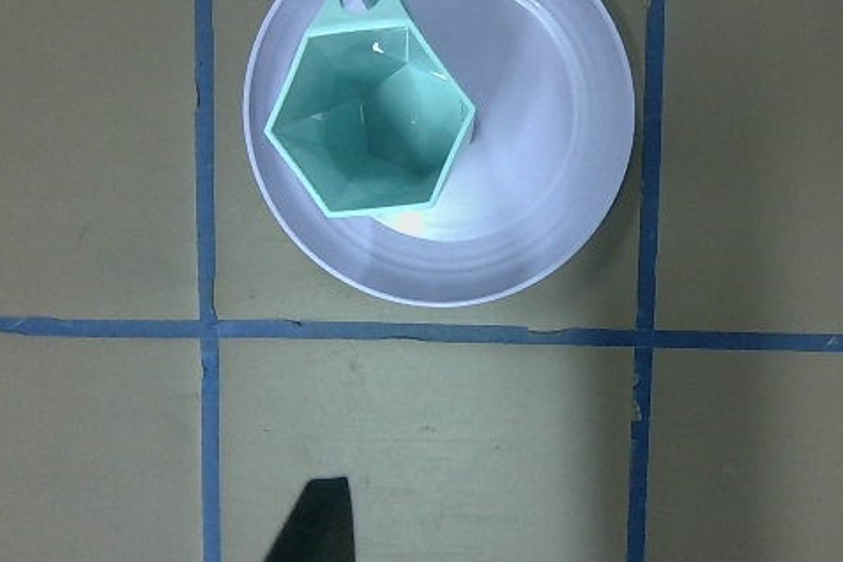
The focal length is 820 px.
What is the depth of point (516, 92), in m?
0.441
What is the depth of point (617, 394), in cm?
45.7
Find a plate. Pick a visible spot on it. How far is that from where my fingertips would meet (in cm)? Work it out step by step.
Where the fingertips would meet: at (596, 490), depth ≈ 16.0 cm
Plate: at (548, 142), depth ≈ 44.2 cm
Forward = object depth - fingertip depth = 44.2 - 16.0 = 28.2 cm
Right of the fingertips ≈ -0.5 cm
Down from the fingertips ≈ -8.6 cm
Straight-line distance = √(forward² + right² + down²) = √(28.2² + (-0.5)² + (-8.6)²) = 29.5 cm
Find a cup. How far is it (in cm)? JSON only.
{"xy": [368, 117], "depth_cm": 44.2}
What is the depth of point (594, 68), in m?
0.433
